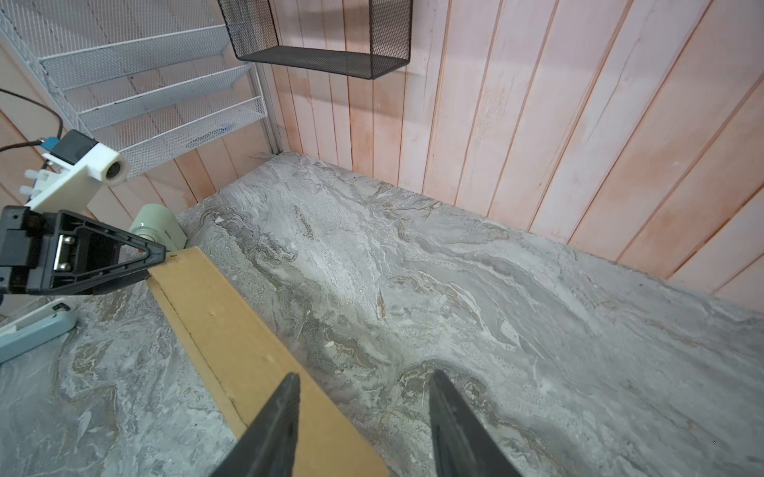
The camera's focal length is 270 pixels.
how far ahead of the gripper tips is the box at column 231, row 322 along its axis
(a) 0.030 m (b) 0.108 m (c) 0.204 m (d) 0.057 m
(b)
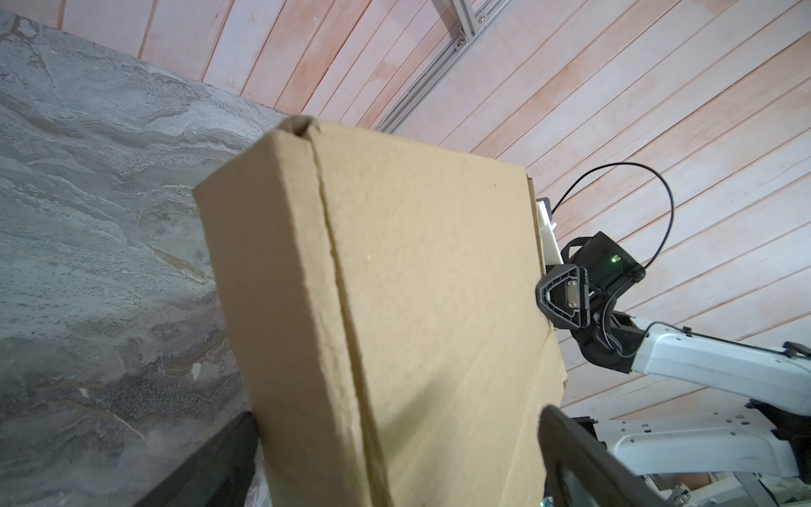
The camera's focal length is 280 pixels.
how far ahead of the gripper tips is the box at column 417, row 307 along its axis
0.020 m
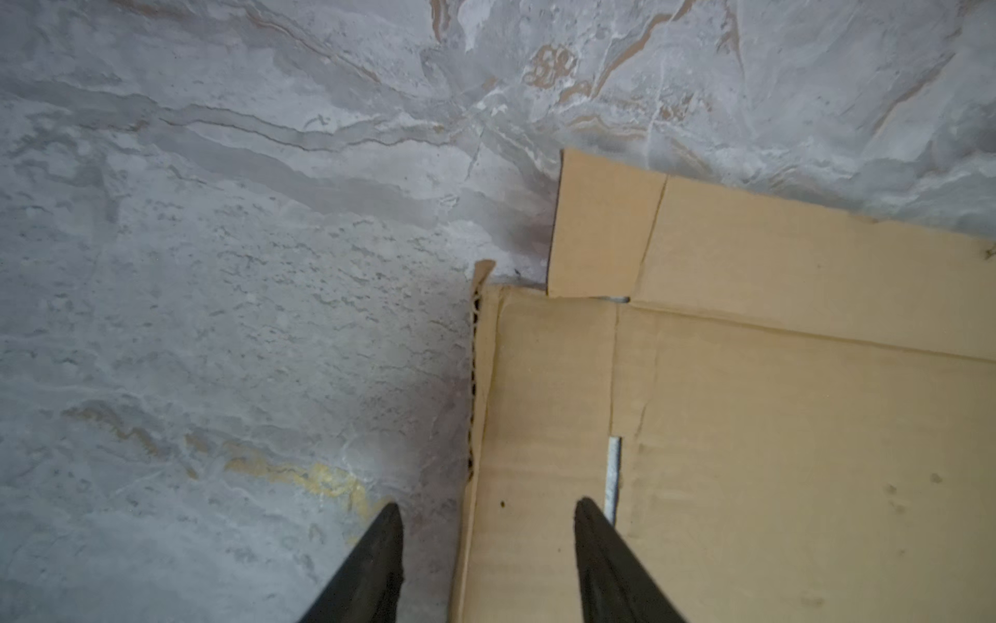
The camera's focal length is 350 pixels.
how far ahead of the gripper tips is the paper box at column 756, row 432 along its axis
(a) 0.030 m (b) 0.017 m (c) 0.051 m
(c)
